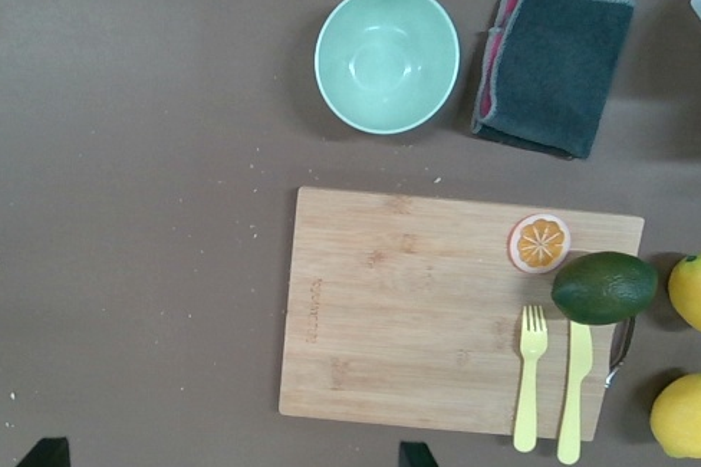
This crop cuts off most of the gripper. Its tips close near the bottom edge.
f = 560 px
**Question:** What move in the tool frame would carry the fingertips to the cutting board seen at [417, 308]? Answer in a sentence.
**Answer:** In the end effector's own frame, reaching the cutting board seen at [417, 308] takes a move of 15.2 centimetres to the right, 3.9 centimetres down and 37.7 centimetres forward.

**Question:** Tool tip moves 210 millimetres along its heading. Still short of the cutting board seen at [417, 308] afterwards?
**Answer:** yes

